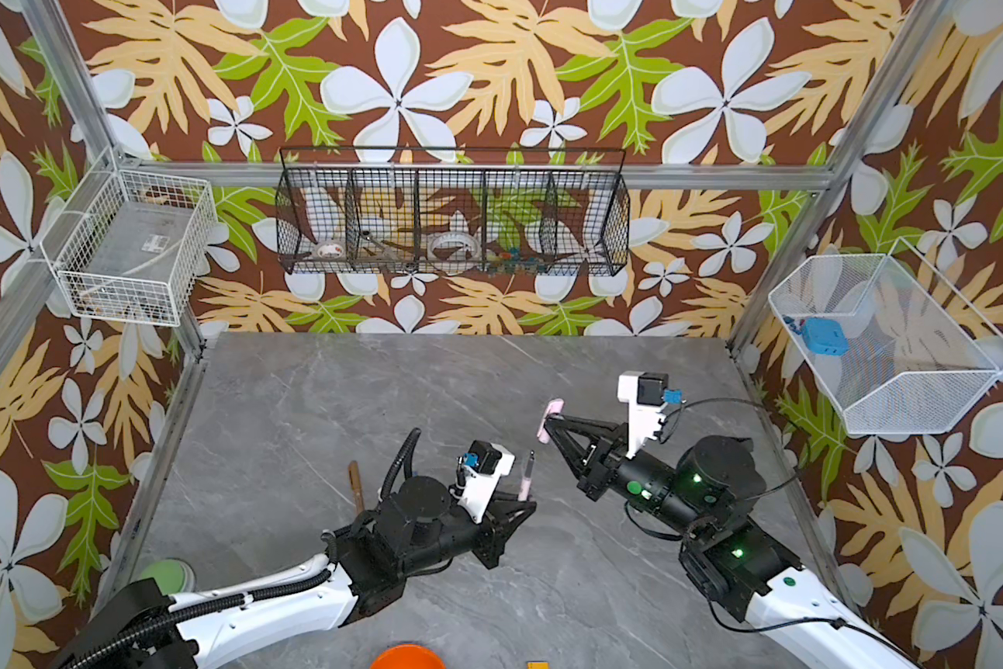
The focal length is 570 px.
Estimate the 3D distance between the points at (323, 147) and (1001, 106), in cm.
89.8
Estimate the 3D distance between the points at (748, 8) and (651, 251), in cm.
40.1
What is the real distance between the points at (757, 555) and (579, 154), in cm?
67.8
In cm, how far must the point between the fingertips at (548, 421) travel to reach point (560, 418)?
1.4
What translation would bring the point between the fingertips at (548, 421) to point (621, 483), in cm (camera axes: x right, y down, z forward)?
6.8, 6.6, -6.3
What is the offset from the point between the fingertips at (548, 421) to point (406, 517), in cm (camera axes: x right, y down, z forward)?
-16.6, 9.4, -11.0
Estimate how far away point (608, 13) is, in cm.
77.7
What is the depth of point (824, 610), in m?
0.50
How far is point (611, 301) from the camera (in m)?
1.19
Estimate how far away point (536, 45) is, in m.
0.81
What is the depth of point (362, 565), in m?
0.61
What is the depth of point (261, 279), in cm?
114.6
